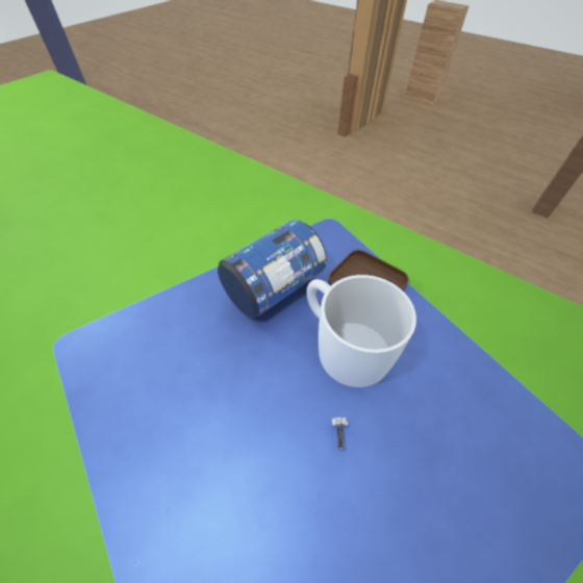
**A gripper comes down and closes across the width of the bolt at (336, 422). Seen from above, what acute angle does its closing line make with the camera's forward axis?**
90 degrees

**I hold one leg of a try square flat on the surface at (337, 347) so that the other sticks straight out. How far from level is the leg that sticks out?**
0 degrees

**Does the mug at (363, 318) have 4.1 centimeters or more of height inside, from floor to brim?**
Yes

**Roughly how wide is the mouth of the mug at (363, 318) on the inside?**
8.0 centimeters

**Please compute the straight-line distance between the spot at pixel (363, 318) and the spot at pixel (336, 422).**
12.1 centimeters

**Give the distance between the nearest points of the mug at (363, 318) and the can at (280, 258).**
1.9 centimeters

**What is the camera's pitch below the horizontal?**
51 degrees

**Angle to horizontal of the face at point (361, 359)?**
89 degrees

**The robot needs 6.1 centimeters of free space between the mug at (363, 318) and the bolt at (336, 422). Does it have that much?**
No

